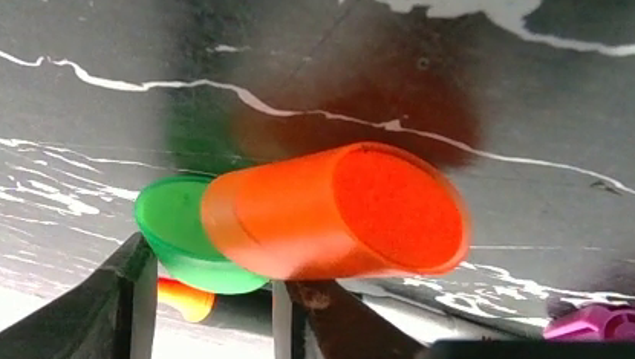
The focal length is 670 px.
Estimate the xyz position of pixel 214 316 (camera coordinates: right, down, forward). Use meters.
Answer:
(-0.037, 0.049, 0.234)

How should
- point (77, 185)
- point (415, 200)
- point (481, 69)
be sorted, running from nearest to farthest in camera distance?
point (481, 69), point (415, 200), point (77, 185)

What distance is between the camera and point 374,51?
0.066 meters

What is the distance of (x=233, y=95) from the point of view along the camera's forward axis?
3.28 inches

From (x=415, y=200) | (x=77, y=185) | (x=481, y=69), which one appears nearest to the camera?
(x=481, y=69)

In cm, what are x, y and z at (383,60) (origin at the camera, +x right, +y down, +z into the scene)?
(0.6, -1.2, 6.7)

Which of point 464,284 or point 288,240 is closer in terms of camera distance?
point 288,240

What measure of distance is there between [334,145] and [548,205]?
0.031 m

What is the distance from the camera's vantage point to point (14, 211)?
0.694 feet

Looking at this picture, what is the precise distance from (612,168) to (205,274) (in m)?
0.072

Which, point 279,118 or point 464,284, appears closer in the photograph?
point 279,118

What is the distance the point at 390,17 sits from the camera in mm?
60

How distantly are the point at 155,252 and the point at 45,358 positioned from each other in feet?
0.162

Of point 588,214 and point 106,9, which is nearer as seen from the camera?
point 106,9

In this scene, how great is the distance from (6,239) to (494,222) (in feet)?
0.822

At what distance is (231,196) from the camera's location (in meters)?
0.102

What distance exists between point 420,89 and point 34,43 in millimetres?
49

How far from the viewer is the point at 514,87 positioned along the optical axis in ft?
0.221

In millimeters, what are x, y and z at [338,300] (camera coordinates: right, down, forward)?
(3, 18, 101)

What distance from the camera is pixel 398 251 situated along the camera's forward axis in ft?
0.281

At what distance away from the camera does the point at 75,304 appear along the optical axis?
9.5 centimetres

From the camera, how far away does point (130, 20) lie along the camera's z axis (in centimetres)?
7.0

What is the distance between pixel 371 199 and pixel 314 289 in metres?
0.027
